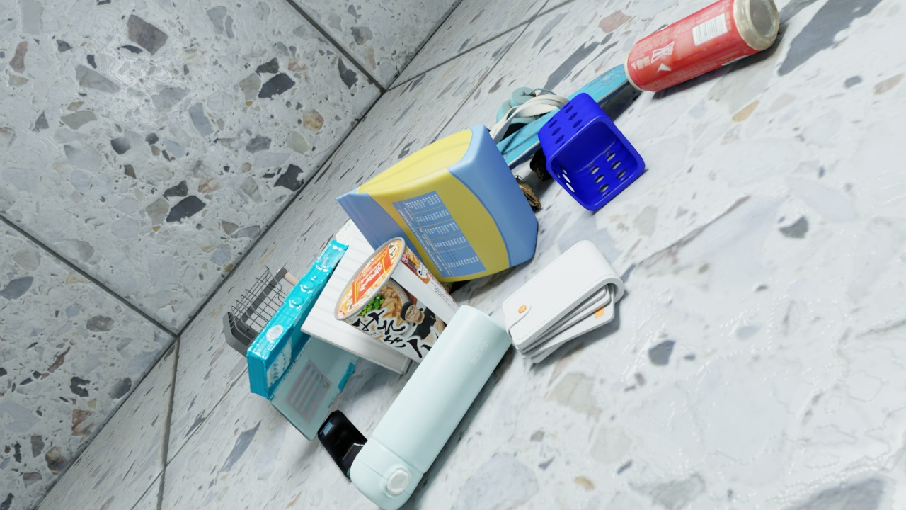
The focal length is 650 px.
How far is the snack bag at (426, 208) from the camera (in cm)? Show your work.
Opposite edges: (370, 245), (510, 168)
Actual size ≈ 19.7 cm
Size in the image = √((510 − 370)² + (245 − 168)²) = 160 px
Depth = focal length × actual size ÷ size in the image = 650 × 19.7 ÷ 160 = 80.0 cm
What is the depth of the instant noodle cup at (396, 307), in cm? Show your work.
Opposite edges: (355, 273), (442, 332)
Actual size ≈ 12.9 cm
Size in the image = √((442 − 355)² + (332 − 273)²) = 105 px
Depth = focal length × actual size ÷ size in the image = 650 × 12.9 ÷ 105 = 79.9 cm
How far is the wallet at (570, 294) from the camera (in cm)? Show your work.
Opposite edges: (512, 344), (613, 268)
Actual size ≈ 12.0 cm
Size in the image = √((613 − 512)² + (344 − 268)²) = 126 px
Depth = focal length × actual size ÷ size in the image = 650 × 12.0 ÷ 126 = 61.9 cm
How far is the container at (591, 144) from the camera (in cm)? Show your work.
Opposite edges: (554, 114), (620, 193)
Actual size ≈ 11.8 cm
Size in the image = √((620 − 554)² + (193 − 114)²) = 103 px
Depth = focal length × actual size ÷ size in the image = 650 × 11.8 ÷ 103 = 74.5 cm
